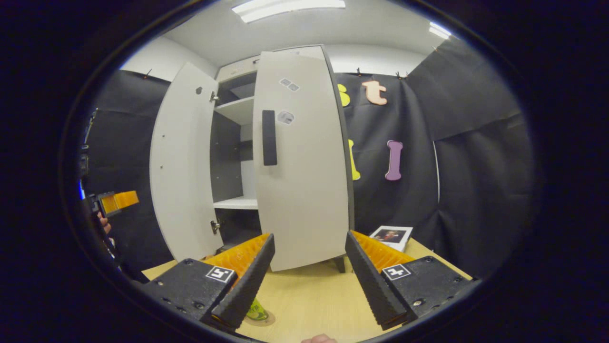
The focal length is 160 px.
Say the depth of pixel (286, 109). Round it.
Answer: About 15 inches from the camera.
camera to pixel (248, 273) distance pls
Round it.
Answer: Approximately 3 inches.
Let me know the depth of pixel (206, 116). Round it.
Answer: Roughly 17 inches.
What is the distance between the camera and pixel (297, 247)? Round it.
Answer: Estimated at 15 inches.
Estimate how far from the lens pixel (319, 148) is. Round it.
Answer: Somewhere near 16 inches.
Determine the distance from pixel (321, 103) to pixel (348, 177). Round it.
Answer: I'd say 10 inches.
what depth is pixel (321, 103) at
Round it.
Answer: 16 inches or so.
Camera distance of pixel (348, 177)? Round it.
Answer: Maybe 16 inches.
